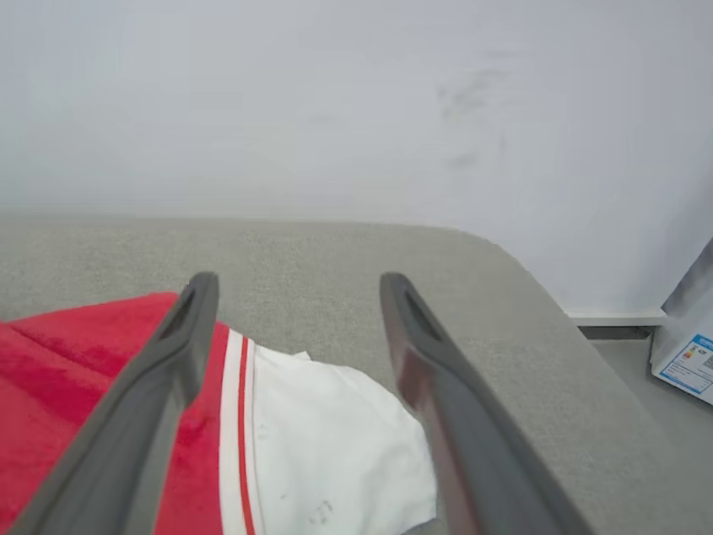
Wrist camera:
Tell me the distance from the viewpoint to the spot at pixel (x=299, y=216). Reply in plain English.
The camera is separated from the spot at pixel (x=299, y=216) by 614 millimetres.
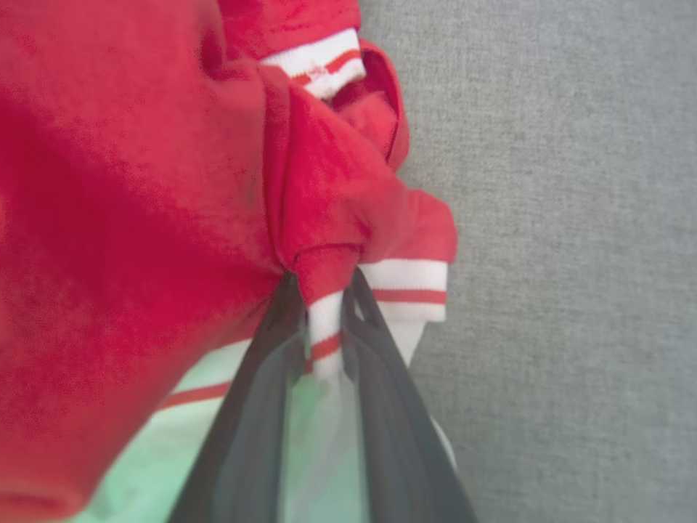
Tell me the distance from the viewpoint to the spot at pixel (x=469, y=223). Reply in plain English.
The camera is separated from the spot at pixel (x=469, y=223) by 111 millimetres.
